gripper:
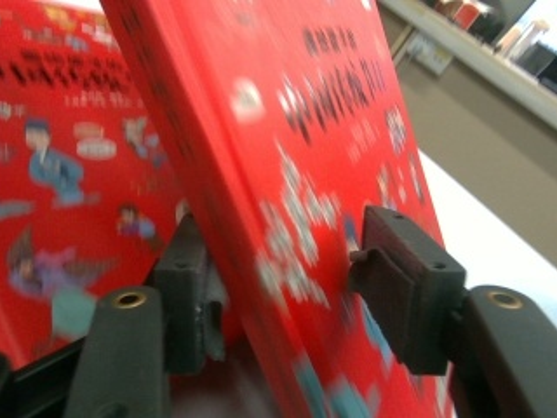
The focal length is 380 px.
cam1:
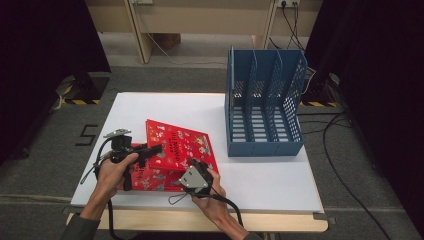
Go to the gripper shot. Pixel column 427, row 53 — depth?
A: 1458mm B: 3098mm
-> A
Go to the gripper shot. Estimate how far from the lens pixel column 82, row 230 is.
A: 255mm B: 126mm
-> B
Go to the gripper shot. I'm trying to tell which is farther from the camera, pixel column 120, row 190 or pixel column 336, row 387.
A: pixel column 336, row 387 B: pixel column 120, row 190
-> B
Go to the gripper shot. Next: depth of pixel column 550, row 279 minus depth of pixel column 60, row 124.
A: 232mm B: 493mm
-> A
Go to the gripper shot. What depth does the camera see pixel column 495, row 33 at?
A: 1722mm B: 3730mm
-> A
